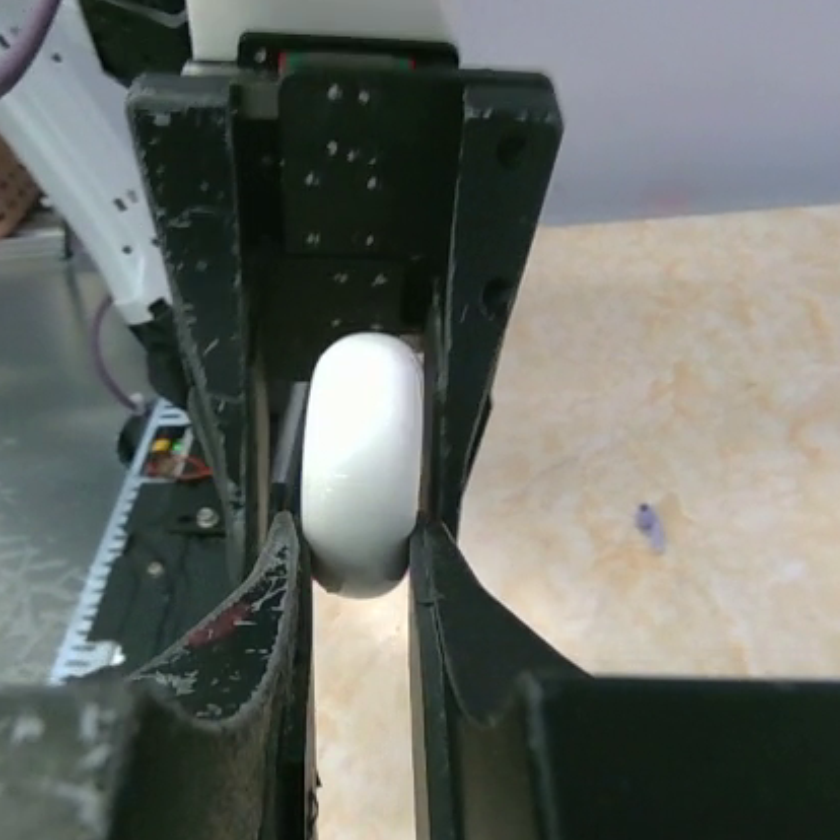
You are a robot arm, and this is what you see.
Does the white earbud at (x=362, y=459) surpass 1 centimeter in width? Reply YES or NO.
YES
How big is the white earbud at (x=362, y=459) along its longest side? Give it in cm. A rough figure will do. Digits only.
5
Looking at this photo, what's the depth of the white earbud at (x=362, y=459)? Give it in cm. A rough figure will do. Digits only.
13
